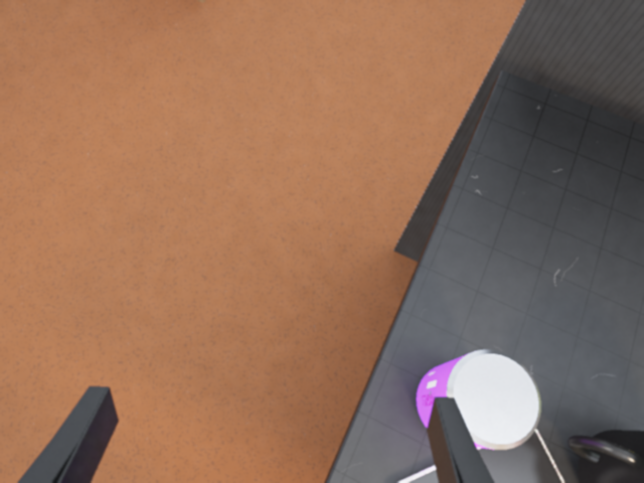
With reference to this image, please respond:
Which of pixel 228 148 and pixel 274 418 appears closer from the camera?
pixel 274 418

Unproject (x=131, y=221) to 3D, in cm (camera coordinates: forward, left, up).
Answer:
(147.9, 61.8, 6.4)

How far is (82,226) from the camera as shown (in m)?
1.465

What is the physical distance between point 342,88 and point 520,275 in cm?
135.7

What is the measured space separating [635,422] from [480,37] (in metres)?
1.727

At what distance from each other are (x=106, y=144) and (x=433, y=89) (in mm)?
1202

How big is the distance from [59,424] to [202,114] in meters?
1.076

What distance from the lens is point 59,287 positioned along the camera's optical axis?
1391mm

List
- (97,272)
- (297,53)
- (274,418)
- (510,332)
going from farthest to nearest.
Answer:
(297,53)
(97,272)
(274,418)
(510,332)

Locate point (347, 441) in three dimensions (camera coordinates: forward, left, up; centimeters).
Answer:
(43.9, -2.5, -19.2)

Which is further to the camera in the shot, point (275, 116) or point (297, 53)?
point (297, 53)

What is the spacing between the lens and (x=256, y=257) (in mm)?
1451

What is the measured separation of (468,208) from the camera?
536 millimetres

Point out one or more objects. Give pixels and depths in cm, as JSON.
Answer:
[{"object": "can", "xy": [486, 396], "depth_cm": 35.3}]

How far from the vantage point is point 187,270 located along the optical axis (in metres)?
1.427

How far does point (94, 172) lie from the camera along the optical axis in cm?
153.9

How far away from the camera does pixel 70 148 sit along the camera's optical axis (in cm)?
156.9

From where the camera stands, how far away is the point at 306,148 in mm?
1607
